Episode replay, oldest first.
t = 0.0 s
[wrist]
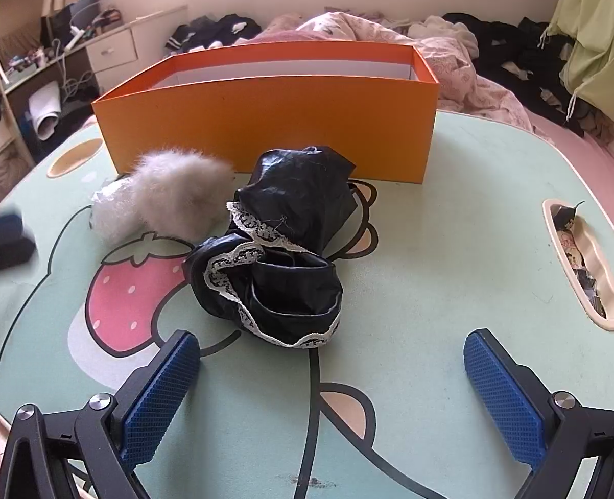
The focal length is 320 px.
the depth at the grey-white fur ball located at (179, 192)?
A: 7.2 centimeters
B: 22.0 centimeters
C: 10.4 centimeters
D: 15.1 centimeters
D: 15.1 centimeters

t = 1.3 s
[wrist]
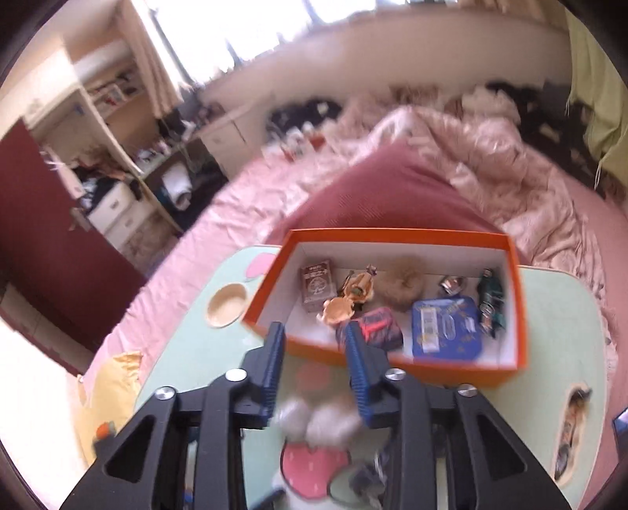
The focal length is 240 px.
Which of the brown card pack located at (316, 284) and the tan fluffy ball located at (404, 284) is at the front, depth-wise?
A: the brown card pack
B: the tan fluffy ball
B: the tan fluffy ball

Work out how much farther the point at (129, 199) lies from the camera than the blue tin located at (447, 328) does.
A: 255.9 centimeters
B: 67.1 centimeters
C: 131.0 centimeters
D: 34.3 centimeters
C: 131.0 centimeters

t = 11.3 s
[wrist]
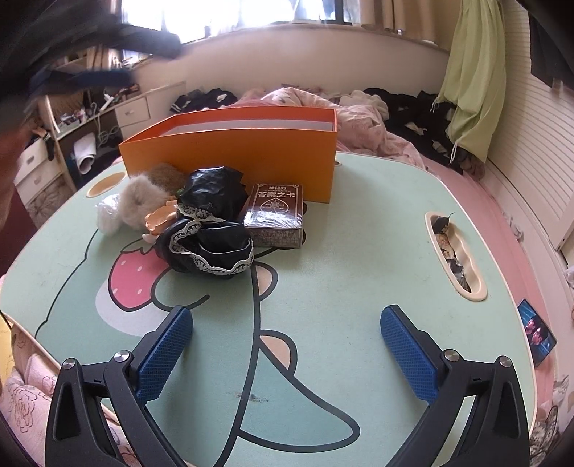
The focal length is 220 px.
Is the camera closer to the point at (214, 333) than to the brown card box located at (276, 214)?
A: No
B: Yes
B: Yes

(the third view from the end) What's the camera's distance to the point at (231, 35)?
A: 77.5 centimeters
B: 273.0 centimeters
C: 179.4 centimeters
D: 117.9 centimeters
D: 117.9 centimeters

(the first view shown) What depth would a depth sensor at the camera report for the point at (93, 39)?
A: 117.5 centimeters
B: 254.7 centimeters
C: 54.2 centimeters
A: 117.5 centimeters

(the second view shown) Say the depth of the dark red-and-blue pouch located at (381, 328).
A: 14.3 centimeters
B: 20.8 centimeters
B: 20.8 centimeters

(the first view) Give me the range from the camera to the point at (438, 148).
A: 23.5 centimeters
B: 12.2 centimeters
A: 23.5 centimeters

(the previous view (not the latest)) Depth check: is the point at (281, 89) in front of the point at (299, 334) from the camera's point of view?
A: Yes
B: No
B: No

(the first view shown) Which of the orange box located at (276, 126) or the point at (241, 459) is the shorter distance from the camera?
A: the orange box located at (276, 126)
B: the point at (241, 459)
B: the point at (241, 459)

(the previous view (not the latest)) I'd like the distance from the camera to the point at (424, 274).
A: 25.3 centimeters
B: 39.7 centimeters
A: 25.3 centimeters

